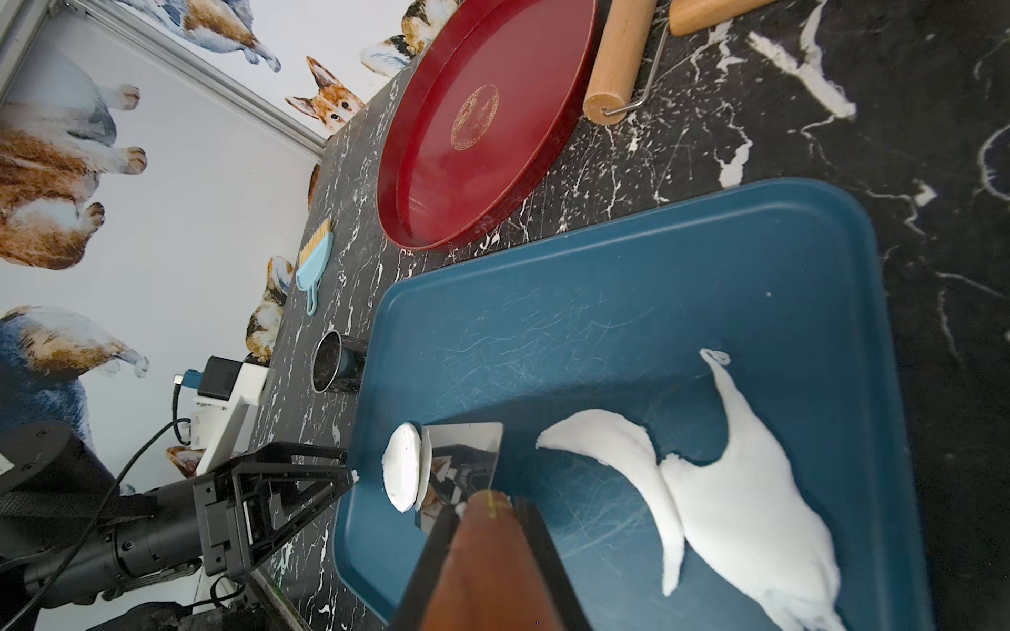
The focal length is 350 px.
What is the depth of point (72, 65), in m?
0.554
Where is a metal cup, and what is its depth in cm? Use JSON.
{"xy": [338, 358], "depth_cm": 39.2}
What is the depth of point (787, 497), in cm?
14.3
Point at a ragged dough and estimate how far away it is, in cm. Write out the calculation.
Position in the image: (755, 531)
Edge pixels: (687, 538), (793, 479)
Apparent size = √((793 - 687)² + (538 - 479)²) = 121 px
Real size ≈ 4.9 cm
Distance from the camera = focal length · real size / apparent size = 350 · 4.9 / 121 = 14.2 cm
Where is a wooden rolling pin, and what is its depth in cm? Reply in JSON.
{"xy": [618, 38], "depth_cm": 23.6}
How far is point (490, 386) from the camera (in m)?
0.265
